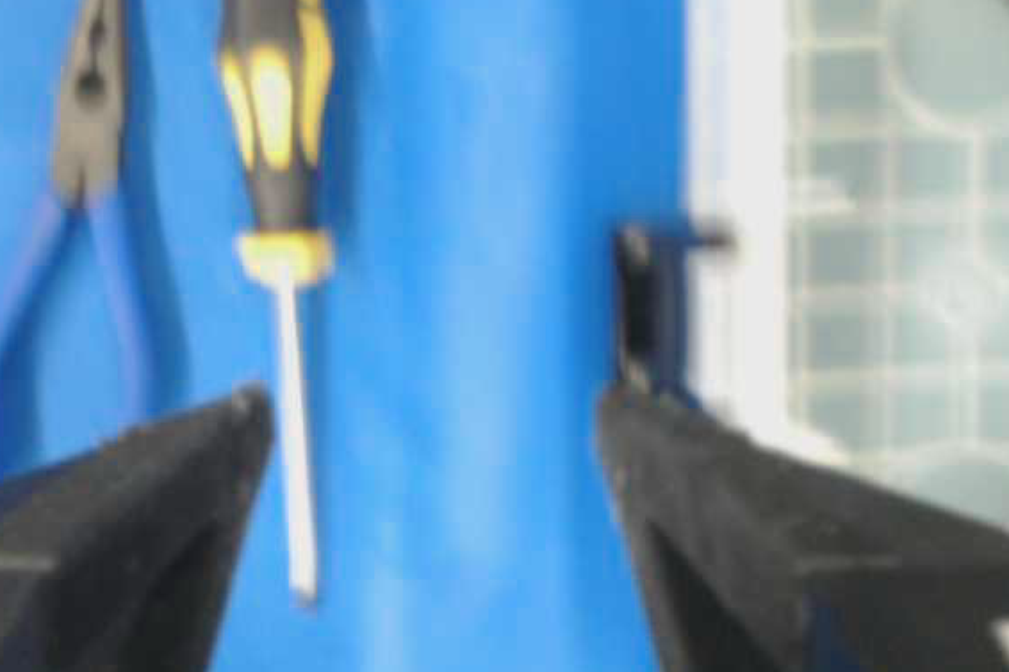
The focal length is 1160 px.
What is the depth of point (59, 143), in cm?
29.3
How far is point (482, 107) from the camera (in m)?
0.303
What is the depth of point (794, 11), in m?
0.309
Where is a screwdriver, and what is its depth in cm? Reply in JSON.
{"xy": [275, 49], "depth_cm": 27.5}
